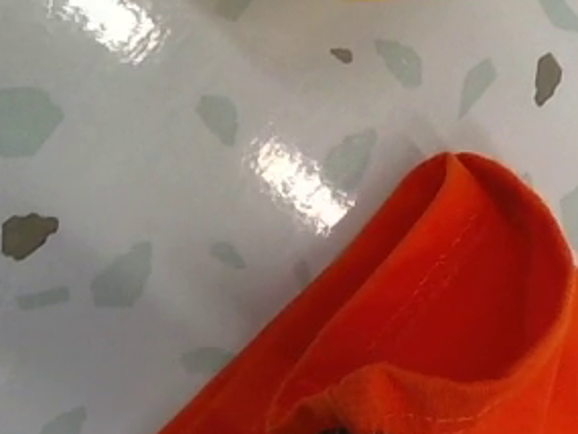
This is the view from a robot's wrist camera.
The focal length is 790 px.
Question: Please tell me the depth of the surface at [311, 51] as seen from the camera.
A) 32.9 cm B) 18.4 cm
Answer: B)

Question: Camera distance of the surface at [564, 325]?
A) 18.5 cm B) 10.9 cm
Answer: A)

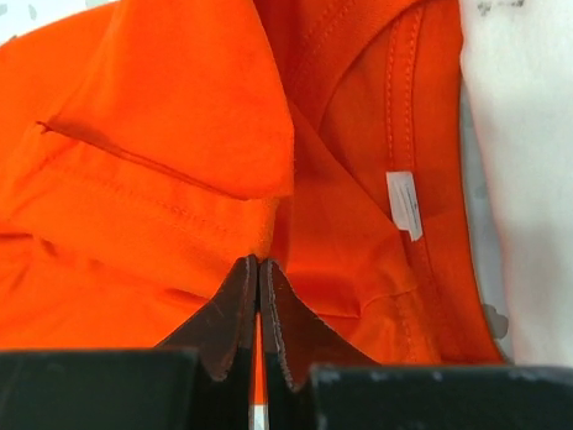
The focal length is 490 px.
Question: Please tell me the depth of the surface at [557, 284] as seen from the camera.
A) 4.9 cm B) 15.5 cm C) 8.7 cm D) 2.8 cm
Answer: B)

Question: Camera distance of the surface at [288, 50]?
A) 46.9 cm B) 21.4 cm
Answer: B)

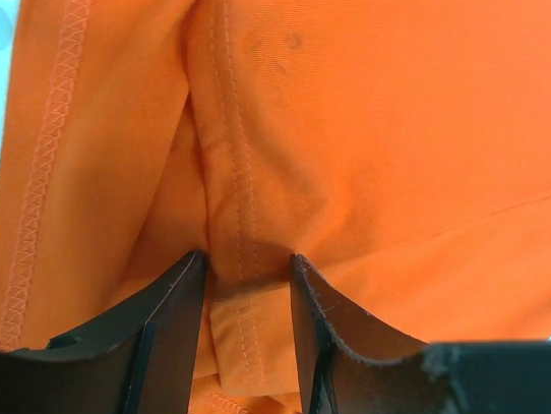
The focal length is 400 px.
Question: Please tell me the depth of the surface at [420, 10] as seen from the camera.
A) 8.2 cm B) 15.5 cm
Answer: B)

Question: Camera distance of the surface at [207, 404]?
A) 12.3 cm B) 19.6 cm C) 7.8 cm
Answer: B)

